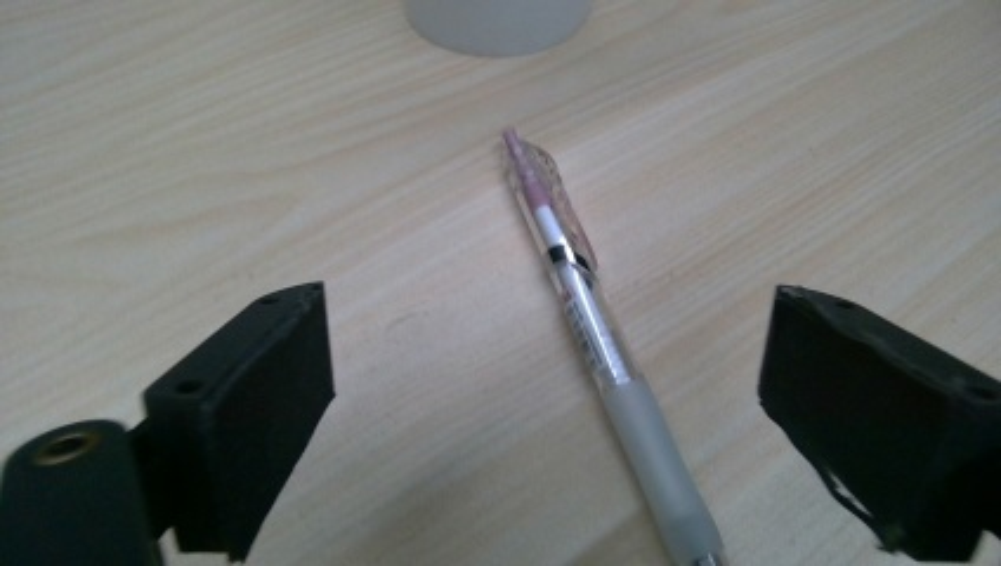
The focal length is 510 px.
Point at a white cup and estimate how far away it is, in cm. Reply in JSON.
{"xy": [487, 29], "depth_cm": 19.9}
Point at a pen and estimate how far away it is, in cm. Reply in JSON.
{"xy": [690, 534], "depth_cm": 10.7}
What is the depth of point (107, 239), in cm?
15.6
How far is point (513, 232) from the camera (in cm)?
15.9
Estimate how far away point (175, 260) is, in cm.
15.2
